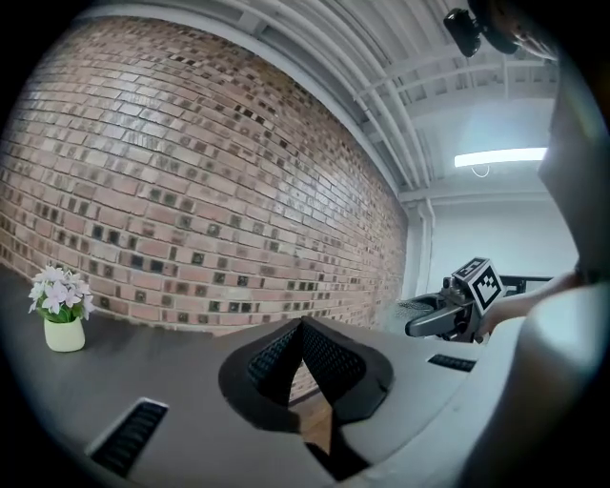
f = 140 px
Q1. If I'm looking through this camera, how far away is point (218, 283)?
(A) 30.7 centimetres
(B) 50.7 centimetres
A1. B

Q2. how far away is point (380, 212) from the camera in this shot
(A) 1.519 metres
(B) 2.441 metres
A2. A

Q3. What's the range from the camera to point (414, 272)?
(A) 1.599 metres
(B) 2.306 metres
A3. B

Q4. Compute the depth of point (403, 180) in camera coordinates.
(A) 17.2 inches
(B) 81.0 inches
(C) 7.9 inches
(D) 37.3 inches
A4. B

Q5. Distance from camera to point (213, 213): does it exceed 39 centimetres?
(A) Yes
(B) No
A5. A

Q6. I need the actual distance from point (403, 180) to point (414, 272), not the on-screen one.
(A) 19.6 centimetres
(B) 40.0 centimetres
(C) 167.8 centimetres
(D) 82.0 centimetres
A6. C

